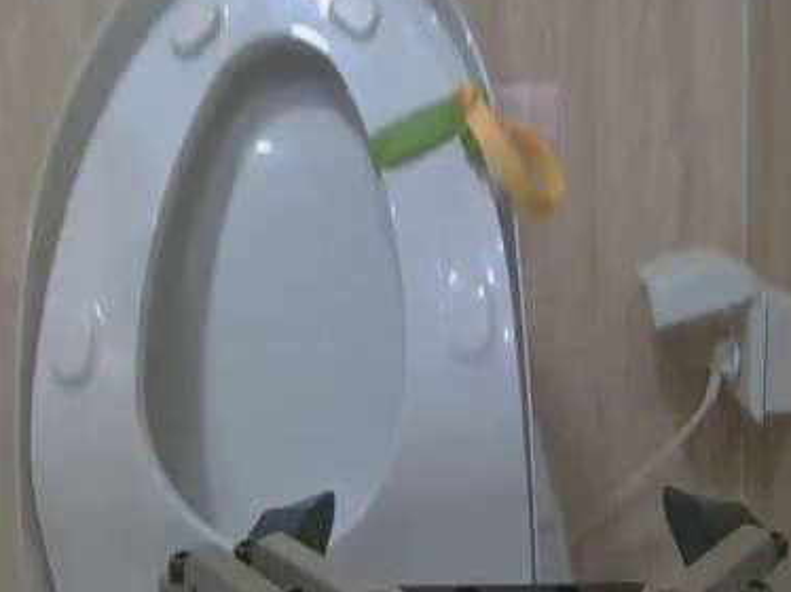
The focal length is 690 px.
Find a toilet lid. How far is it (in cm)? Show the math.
Location: (269, 322)
Edge pixels: (25, 286), (512, 250)
Span in the image = √((512 − 25)² + (286 − 250)²) = 488 px
True span ≈ 38.1 cm
Distance from the camera = focal length × true span ÷ span in the image = 690 × 38.1 ÷ 488 = 53.9 cm
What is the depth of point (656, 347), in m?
0.86
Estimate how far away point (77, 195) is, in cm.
54.7
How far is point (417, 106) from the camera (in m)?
0.53
